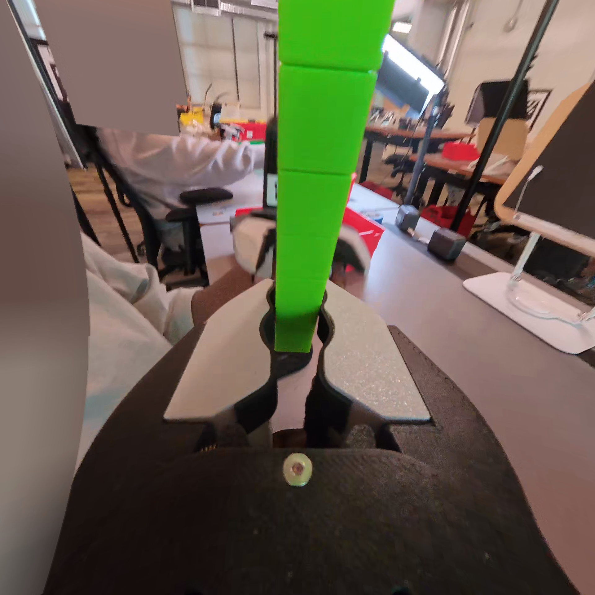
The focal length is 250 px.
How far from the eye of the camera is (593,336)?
460 mm

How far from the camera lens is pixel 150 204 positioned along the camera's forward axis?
0.95 m

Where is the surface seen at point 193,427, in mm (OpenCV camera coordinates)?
(-25, 32, 61)

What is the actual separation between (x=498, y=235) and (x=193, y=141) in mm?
2936

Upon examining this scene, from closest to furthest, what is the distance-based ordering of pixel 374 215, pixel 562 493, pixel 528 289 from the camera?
pixel 562 493 → pixel 528 289 → pixel 374 215

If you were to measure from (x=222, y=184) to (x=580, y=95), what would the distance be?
3.021ft

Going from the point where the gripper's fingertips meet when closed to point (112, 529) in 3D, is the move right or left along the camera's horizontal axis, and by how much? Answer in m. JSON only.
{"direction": "left", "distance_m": 0.031}

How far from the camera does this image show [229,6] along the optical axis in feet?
15.54

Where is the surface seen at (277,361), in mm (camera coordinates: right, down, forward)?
(-29, 93, 363)

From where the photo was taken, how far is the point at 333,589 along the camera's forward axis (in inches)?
1.45

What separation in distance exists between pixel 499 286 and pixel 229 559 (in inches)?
28.30

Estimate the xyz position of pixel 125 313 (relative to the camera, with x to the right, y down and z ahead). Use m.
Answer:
(-0.199, 0.018, 0.287)

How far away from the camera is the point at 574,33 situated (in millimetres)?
3073

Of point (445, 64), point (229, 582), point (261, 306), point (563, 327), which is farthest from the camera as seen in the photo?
point (445, 64)

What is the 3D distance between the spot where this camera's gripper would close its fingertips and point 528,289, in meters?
0.67

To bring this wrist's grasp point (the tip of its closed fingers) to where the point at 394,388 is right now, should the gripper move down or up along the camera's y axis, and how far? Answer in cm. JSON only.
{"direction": "down", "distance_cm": 3.4}

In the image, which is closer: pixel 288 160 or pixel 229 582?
pixel 229 582

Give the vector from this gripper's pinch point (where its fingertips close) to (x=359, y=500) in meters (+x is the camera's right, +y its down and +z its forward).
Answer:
(0.012, 0.045, -0.099)

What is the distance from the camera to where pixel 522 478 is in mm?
278

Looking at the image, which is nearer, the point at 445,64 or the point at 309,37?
the point at 309,37

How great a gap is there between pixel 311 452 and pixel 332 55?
0.267 feet

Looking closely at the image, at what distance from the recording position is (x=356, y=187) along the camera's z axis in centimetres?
118.9

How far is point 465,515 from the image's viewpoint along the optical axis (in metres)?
0.04

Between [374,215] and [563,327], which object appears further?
[374,215]

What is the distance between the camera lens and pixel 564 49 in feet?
10.39

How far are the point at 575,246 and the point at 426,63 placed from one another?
0.66 m

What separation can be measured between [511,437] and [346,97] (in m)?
0.42
